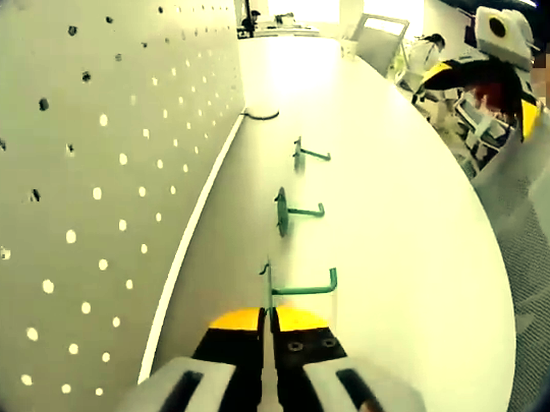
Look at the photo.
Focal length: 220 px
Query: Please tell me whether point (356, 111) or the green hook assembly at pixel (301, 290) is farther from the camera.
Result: point (356, 111)
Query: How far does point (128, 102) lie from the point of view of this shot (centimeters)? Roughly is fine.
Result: 9 cm
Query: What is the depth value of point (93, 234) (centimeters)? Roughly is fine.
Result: 8 cm
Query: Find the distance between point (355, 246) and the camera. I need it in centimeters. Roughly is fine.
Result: 17 cm
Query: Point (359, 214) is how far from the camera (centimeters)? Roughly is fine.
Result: 19 cm
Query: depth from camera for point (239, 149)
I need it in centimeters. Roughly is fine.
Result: 27 cm
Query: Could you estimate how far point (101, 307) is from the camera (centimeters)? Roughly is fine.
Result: 8 cm
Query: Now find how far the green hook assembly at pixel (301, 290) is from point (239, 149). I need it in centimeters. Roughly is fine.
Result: 19 cm
